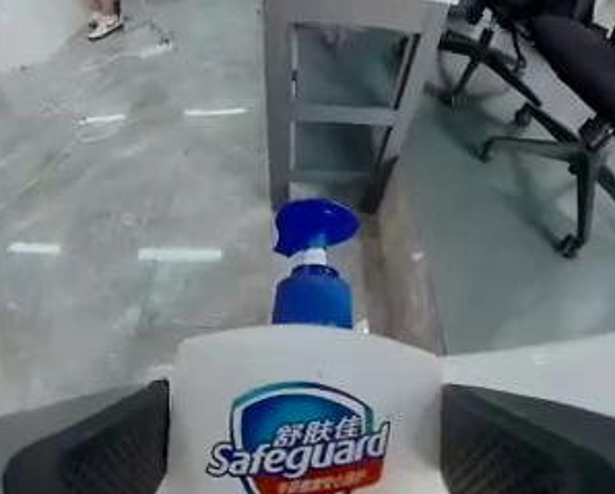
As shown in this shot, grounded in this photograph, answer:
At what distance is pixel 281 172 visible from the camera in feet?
3.383

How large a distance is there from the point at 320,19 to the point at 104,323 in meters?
1.109

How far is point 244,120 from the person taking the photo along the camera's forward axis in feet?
4.842

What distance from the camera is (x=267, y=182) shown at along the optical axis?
1.276 m

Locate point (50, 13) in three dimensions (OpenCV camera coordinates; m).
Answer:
(-2.173, -1.978, 1.778)

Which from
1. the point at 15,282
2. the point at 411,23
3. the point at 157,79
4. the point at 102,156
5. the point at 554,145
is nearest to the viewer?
the point at 411,23

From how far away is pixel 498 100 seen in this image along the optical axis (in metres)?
1.211

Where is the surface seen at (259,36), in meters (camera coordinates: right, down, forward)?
(-0.346, -1.544, 1.999)

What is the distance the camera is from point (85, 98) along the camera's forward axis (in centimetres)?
157.2

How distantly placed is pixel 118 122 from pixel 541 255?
1953 mm

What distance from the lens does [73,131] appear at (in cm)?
141.5

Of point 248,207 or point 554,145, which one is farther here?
point 248,207

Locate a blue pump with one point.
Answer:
(314, 298)

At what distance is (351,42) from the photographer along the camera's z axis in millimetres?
1034

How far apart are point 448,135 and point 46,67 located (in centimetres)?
289.8

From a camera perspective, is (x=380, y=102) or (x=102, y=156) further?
(x=102, y=156)

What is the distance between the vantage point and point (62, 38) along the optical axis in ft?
6.547

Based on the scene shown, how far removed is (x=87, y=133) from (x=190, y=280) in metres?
1.125
